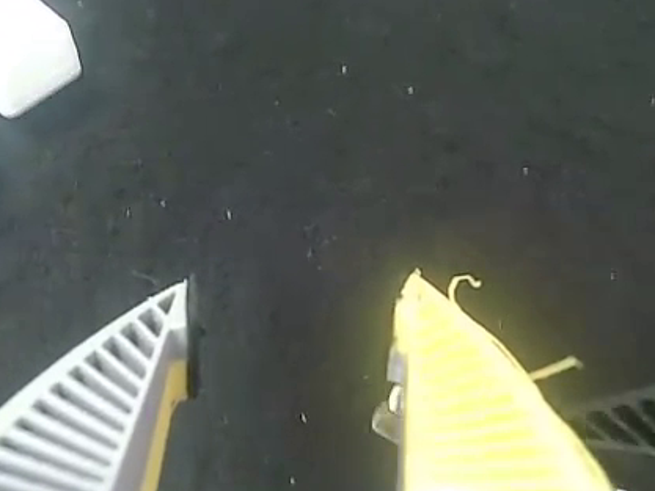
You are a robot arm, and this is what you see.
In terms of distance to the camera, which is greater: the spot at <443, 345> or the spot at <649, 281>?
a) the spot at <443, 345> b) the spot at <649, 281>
b

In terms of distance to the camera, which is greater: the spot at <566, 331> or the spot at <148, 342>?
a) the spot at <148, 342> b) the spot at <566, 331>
b

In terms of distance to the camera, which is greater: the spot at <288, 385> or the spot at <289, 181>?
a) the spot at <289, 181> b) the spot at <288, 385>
a

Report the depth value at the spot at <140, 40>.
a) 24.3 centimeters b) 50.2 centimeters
a

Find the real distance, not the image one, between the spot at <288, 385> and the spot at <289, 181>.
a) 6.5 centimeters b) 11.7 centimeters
a

